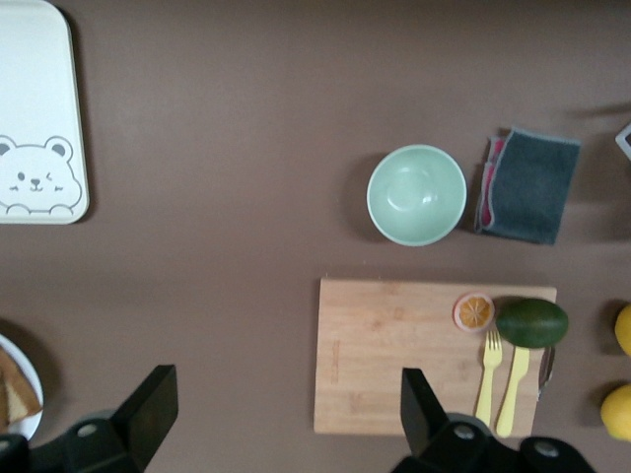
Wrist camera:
The forward distance from the fingertips along the tool axis to the cutting board seen at <380, 327> is 357 millimeters.
The remaining forward travel before the fingers are even with the orange slice is 350 millimeters.
For the fingers to line up with the cutting board seen at <380, 327>, the hand should shift 101 millimeters right.
